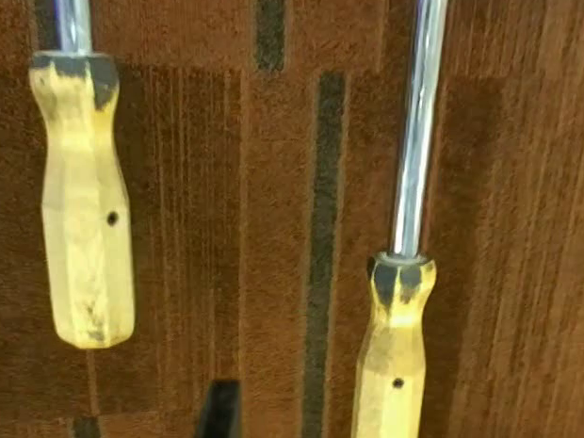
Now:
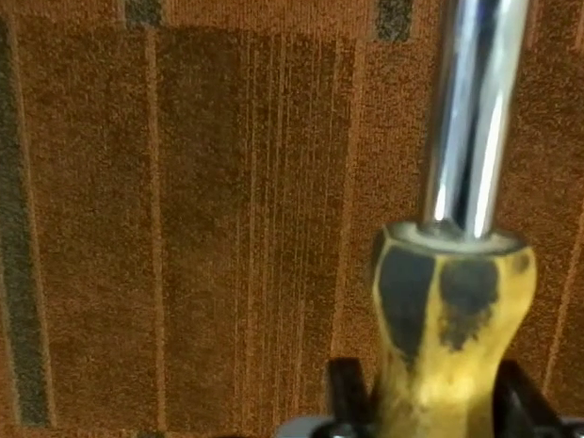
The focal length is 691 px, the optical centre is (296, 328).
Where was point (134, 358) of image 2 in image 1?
[65, 354]
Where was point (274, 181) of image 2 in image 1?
[180, 190]
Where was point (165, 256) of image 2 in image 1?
hidden
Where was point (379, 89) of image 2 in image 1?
[262, 109]
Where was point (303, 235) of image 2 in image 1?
[208, 234]
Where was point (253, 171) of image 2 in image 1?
[161, 183]
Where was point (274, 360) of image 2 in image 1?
[190, 342]
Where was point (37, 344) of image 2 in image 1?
out of view
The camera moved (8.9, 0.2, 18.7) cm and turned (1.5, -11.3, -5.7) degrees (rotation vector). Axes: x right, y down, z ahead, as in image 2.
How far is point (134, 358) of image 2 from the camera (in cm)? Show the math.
In image 1: (65, 354)
Lens distortion: small
Corrected for the turn = (65, 354) rotated by (-1.5, 11.3, 5.7) degrees = (206, 355)
Disparity in x = 206 - 134 = 72 px
Pixels from centre = 206 - 296 = -90 px
Depth = (focal length × move right - pixels from centre × move ahead) / disparity = (691 × 8.9 - (-90) × 18.7) / 72 = (6149.9 - (-1683)) / 72 = 7832.9 / 72 = 108.8 cm
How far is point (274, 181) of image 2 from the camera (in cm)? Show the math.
In image 1: (180, 190)
Lens distortion: small
Corrected for the turn = (180, 190) rotated by (-1.5, 11.3, 5.7) degrees = (330, 206)
Disparity in x = 330 - 274 = 56 px
Pixels from centre = 330 - 296 = 34 px
Depth = (focal length × move right - pixels from centre × move ahead) / disparity = (691 × 8.9 - 34 × 18.7) / 56 = (6149.9 - 635.8) / 56 = 5514.1 / 56 = 98.5 cm
